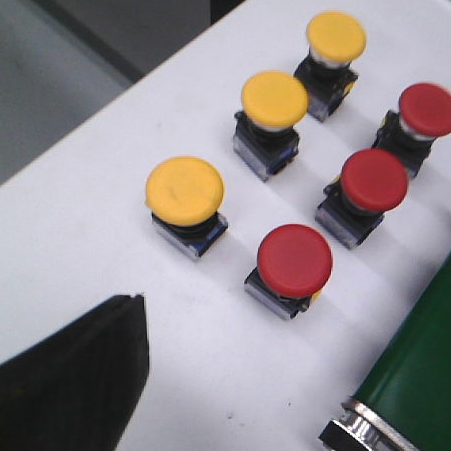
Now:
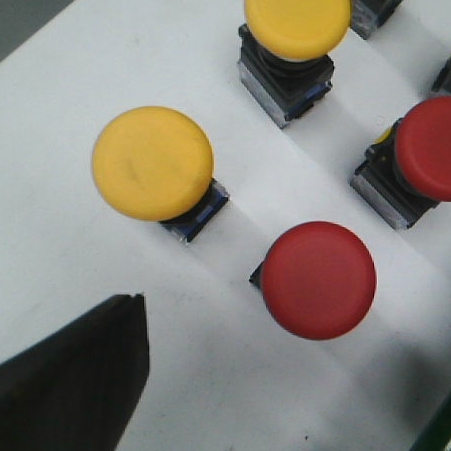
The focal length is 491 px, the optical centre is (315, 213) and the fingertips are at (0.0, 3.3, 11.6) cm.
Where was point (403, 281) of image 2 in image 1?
[357, 286]
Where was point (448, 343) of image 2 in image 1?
[391, 330]
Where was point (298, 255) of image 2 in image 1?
[280, 243]
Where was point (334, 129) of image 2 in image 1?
[302, 182]
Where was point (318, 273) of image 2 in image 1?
[294, 254]
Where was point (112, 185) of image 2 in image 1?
[160, 202]
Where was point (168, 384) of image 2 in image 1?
[182, 365]
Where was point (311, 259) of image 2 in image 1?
[289, 245]
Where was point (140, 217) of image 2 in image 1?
[176, 223]
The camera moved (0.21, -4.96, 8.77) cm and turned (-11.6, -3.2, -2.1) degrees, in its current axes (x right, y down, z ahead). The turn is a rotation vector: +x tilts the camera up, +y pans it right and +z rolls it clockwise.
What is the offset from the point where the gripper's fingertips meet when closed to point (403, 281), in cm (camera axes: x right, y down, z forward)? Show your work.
Same point in image 1: (357, 286)
Lens distortion: small
Without the rotation = (357, 286) rotated by (11.6, 3.2, 2.1) degrees = (383, 188)
Disparity in y = 188 − 281 = -93 px
Pixels from centre = 188 − 213 = -25 px
Depth = (focal length × move down − pixels from centre × move ahead) ÷ disparity = (491 × (-4.96) − (-25) × 8.77) ÷ (-93) = (-2435.36 − (-219.25)) ÷ (-93) = -2216.11 ÷ (-93) = 23.8 cm
Right of the camera = (x − centre x) × depth ÷ focal length = (403 − 315) × 23.8 ÷ 491 = 4.3 cm
Down from the camera = (y − centre y) × depth ÷ focal length = (281 − 213) × 23.8 ÷ 491 = 3.3 cm
From the fingertips = (right, down, depth) − fingertips = (4.3, 3.3, 23.8) − (0.0, 3.3, 11.6) = (4.3, 0.0, 12.2) cm
If I closed now, would that point be between the fingertips? no
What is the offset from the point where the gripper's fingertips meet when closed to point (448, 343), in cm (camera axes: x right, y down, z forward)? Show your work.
Same point in image 1: (391, 330)
Lens distortion: small
Without the rotation = (391, 330) rotated by (11.6, 3.2, 2.1) degrees = (414, 232)
Disparity in y = 232 − 343 = -111 px
Pixels from centre = 232 − 213 = 19 px
Depth = (focal length × move down − pixels from centre × move ahead) ÷ disparity = (491 × (-4.96) − 19 × 8.77) ÷ (-111) = (-2435.36 − 166.63) ÷ (-111) = -2601.99 ÷ (-111) = 23.4 cm
Right of the camera = (x − centre x) × depth ÷ focal length = (448 − 315) × 23.4 ÷ 491 = 6.3 cm
Down from the camera = (y − centre y) × depth ÷ focal length = (343 − 213) × 23.4 ÷ 491 = 6.2 cm
From the fingertips = (right, down, depth) − fingertips = (6.3, 6.2, 23.4) − (0.0, 3.3, 11.6) = (6.3, 2.9, 11.8) cm
If I closed now, would that point be between the fingertips? no
